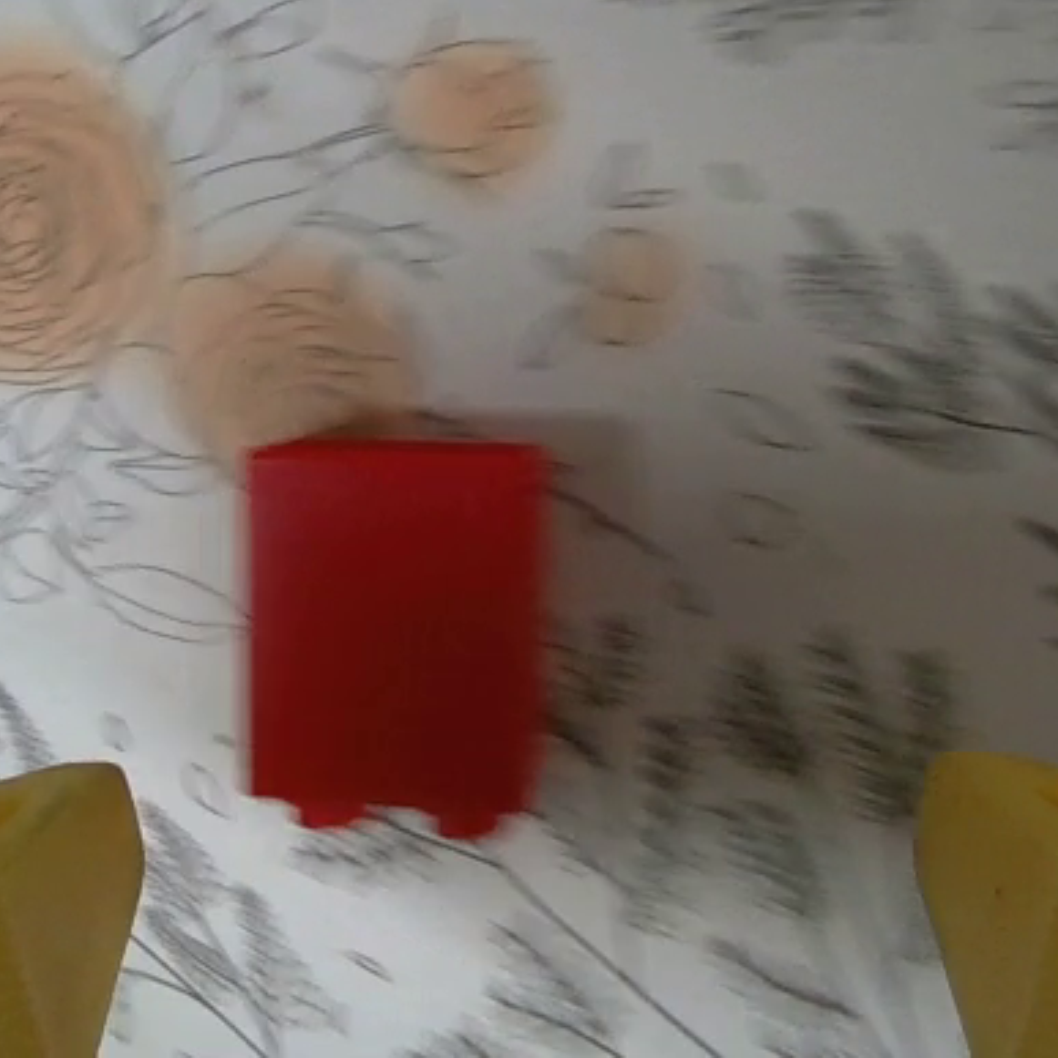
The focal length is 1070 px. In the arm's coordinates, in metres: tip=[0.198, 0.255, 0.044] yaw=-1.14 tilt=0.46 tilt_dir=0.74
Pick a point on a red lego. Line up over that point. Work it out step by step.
Red lego: pixel (395, 550)
Spot straight below the gripper: (552, 744)
Offset right in the picture ≈ -0.015 m
Offset up in the picture ≈ 0.020 m
Picture right, in the arm's axes = (cos(yaw), sin(yaw)) = (cos(-1.14), sin(-1.14)) = (0.418, -0.909)
Picture up, in the arm's axes = (-sin(yaw), cos(yaw)) = (0.909, 0.418)
Move = offset right × picture right + offset up × picture up = -0.015 × (0.418, -0.909) + 0.020 × (0.909, 0.418) = (0.012, 0.022) m
Goal = tip + move = (0.198, 0.255) + (0.012, 0.022) = (0.210, 0.277) m
Distance to move = √(0.012² + 0.022²) = 0.025 m
Lined up before the move (within 0.02 m)? 0.025 ≥ 0.02, so no
